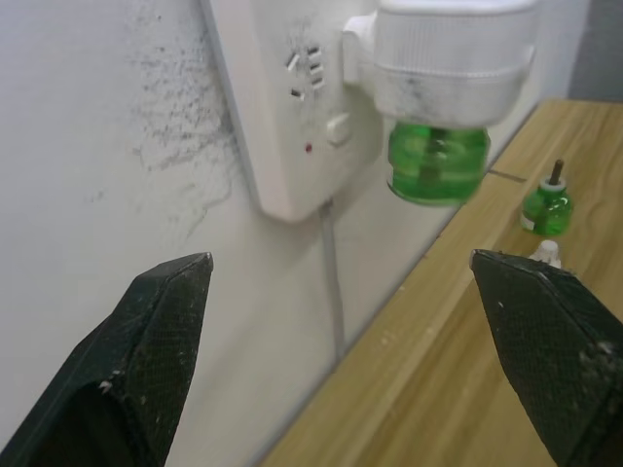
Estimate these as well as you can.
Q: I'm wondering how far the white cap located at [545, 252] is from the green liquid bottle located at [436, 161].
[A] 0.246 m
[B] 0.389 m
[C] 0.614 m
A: A
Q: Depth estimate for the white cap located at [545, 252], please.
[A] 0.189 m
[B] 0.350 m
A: B
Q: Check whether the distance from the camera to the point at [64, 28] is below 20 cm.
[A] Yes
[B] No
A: A
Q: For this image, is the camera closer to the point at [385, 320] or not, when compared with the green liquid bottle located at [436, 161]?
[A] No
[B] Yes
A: A
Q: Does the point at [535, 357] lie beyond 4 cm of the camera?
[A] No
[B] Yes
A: B
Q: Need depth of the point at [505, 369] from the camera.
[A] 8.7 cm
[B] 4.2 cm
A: A
